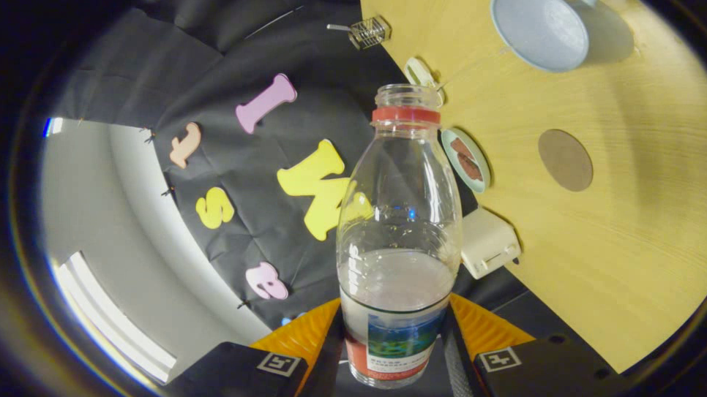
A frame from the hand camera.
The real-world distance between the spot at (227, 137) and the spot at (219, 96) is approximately 8.7 inches.
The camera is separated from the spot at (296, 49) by 28.9 inches.
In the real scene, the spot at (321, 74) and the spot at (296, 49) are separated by 7.5 inches, point to point.
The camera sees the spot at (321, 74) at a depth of 29.5 inches.
